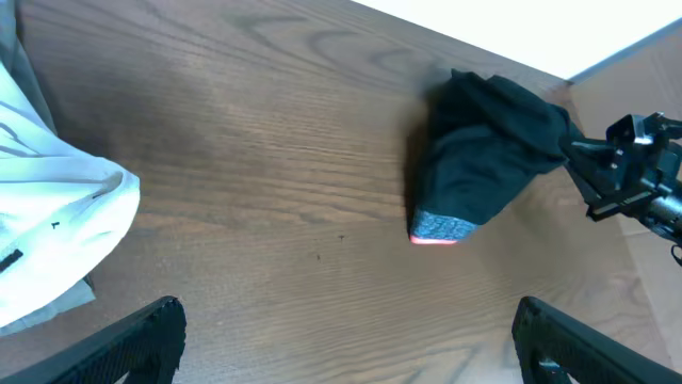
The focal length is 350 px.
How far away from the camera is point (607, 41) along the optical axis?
2.577 feet

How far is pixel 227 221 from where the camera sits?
0.332 metres

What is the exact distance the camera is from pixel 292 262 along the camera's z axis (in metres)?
0.355

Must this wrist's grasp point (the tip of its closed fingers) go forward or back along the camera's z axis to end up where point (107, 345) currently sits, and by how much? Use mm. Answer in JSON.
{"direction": "back", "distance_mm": 29}

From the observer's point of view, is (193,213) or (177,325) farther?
(193,213)

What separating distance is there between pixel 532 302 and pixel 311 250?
297 millimetres

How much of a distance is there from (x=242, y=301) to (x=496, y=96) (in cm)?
39.6

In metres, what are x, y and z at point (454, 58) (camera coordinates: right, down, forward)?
(0.211, -0.255, 0.656)

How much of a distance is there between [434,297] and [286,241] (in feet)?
0.698

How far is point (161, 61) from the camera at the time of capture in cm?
34.7

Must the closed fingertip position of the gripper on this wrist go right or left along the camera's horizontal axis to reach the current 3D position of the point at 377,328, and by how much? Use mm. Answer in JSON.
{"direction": "right", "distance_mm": 39}

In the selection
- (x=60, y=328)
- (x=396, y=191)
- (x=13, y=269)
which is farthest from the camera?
(x=396, y=191)

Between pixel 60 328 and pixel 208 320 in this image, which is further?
pixel 208 320

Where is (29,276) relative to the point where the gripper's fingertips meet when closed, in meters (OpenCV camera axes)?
(-0.168, 0.012, 0.089)

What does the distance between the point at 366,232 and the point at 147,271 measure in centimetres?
23.2

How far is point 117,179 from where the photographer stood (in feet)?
0.681

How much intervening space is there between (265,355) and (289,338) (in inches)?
1.04

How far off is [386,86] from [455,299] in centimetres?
31.9

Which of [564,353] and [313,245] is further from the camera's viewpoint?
[313,245]

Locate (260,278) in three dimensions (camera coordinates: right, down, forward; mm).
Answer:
(-80, 83, 333)

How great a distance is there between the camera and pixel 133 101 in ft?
1.049

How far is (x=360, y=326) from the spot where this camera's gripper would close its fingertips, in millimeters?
301

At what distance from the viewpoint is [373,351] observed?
0.374 meters

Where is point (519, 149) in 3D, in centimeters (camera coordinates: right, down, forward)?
(22.0, -5.3, 43.2)

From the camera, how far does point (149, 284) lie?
28.2 cm

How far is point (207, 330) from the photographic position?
0.966 feet

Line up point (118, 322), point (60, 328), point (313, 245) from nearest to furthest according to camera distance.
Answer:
point (118, 322) < point (60, 328) < point (313, 245)
